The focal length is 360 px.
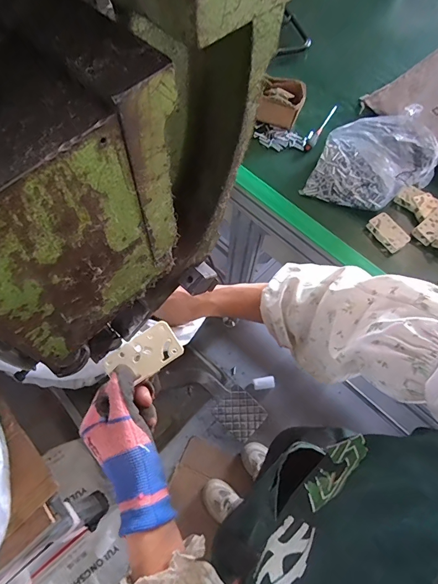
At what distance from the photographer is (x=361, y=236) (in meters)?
0.782

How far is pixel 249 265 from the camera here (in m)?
1.019

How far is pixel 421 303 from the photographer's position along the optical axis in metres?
0.311

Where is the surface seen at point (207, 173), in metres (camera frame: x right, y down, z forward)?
(-0.007, -0.074, 0.226)

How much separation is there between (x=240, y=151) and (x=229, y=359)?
1.306 metres

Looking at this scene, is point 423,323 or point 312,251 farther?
point 312,251

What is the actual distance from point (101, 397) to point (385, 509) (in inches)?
10.41

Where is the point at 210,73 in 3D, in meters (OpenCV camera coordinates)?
(-0.004, -0.110, 0.182)

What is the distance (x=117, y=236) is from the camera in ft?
0.541

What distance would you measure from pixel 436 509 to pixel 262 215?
658 millimetres

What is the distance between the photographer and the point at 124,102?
0.385ft

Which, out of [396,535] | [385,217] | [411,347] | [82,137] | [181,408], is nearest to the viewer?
[82,137]

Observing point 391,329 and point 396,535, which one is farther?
point 391,329

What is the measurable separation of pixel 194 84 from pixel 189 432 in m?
1.310

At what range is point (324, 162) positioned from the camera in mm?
782

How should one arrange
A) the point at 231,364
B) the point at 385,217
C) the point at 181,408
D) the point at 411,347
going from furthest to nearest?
the point at 231,364 → the point at 181,408 → the point at 385,217 → the point at 411,347

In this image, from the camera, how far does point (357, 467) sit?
298 mm

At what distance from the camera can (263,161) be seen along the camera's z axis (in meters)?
0.814

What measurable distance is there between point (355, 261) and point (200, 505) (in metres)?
1.019

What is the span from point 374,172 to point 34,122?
2.496 ft

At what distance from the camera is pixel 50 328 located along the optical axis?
17.0cm

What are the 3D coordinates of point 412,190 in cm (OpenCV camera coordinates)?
(40.1, -21.1, 74.7)

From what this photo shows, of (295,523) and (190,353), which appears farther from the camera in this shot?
(190,353)
